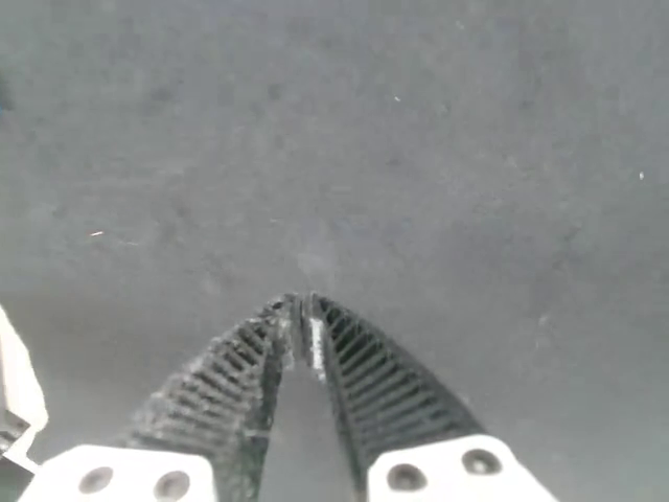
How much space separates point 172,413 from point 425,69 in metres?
0.13

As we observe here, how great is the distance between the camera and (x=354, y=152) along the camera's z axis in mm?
177

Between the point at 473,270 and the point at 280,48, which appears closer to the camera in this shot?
the point at 280,48

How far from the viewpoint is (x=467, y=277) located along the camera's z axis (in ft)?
0.66

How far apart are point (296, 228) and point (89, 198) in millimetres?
84

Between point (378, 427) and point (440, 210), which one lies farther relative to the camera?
point (440, 210)

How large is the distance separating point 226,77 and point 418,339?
138mm

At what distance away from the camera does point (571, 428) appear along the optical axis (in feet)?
0.80

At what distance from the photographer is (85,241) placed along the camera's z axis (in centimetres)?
20.1

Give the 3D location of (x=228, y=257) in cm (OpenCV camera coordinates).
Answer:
(-5.0, 0.3, 20.2)

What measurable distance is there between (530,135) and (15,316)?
24.0cm

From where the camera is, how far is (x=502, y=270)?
200mm

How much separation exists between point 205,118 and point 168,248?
0.06 m

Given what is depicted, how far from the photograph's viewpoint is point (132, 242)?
20.1 cm

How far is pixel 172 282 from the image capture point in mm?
209

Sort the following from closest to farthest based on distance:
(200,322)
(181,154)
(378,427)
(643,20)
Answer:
(378,427), (643,20), (181,154), (200,322)

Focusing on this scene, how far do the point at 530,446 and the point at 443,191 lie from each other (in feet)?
0.51

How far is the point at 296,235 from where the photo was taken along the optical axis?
7.71 inches

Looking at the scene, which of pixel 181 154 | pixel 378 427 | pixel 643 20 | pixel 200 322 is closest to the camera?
pixel 378 427

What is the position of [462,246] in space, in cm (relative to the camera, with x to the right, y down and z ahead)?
(4.8, -0.2, 19.5)

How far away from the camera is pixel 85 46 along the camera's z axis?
6.43 inches

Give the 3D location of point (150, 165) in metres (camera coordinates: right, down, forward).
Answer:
(-0.076, -0.033, 0.184)

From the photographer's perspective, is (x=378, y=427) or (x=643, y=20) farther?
(x=643, y=20)
